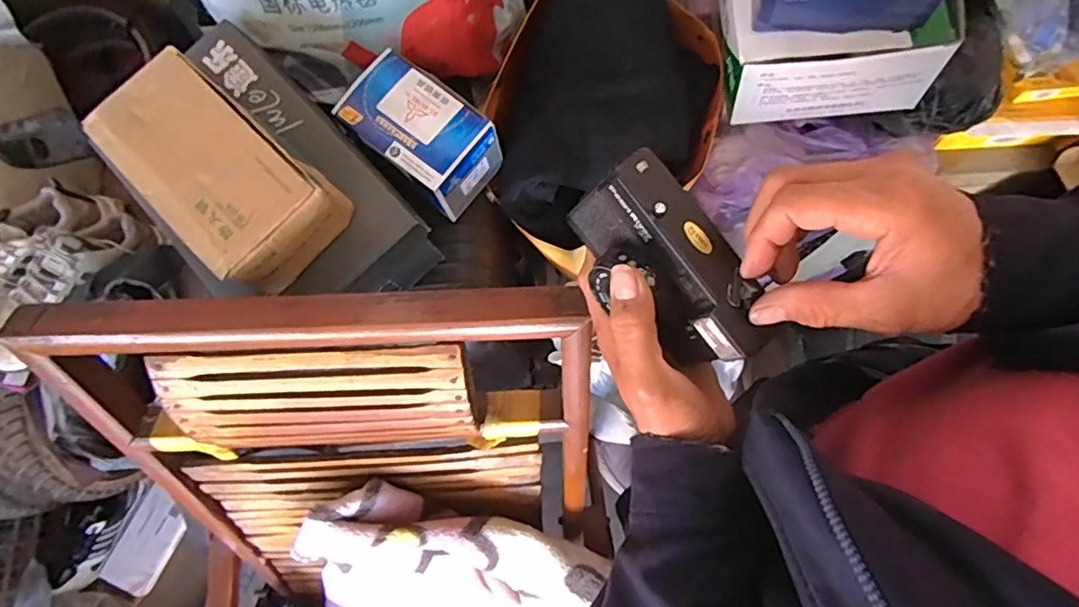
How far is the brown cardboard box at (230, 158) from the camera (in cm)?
49.9
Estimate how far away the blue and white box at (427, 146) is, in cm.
58.9
